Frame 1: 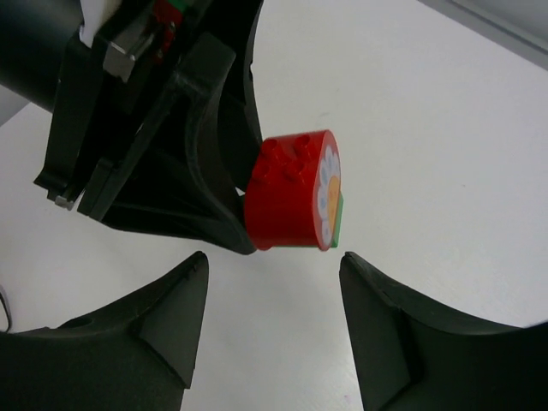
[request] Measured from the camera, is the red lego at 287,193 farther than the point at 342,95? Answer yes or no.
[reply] no
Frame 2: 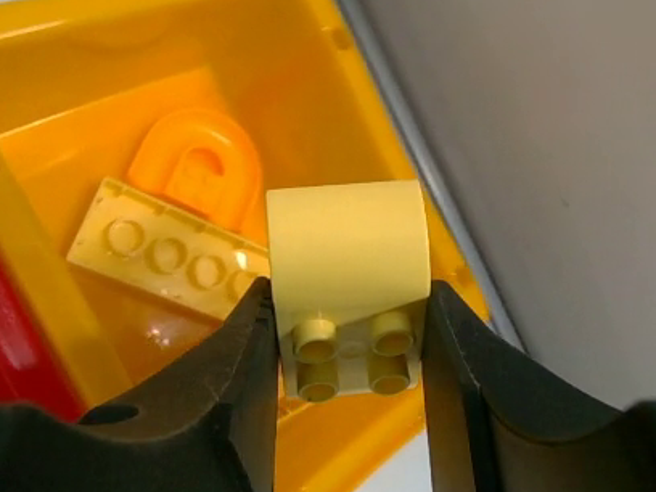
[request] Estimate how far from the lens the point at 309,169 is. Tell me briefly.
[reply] Looks like 240 millimetres.
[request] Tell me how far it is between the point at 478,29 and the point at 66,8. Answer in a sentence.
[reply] They're about 212 millimetres apart.
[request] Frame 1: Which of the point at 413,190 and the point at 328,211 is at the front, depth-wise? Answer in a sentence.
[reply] Pretty sure it's the point at 328,211.
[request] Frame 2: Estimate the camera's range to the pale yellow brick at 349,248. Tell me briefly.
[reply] 126 millimetres from the camera.
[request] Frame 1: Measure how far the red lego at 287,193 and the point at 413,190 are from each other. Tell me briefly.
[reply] About 275 millimetres apart.
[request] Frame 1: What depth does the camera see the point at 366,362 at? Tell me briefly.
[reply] 107 millimetres, roughly.
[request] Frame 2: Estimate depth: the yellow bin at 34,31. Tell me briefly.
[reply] Estimated at 154 millimetres.
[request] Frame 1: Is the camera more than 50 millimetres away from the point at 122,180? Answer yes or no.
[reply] yes
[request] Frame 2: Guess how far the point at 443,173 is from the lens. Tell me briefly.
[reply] About 366 millimetres from the camera.
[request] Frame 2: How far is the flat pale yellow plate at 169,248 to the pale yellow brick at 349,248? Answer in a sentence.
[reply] It's about 121 millimetres.
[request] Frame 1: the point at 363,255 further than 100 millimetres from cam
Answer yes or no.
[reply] yes
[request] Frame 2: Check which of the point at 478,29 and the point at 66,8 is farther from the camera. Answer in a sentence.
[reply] That would be the point at 478,29.
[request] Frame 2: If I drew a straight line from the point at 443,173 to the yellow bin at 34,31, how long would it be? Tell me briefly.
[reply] Approximately 253 millimetres.
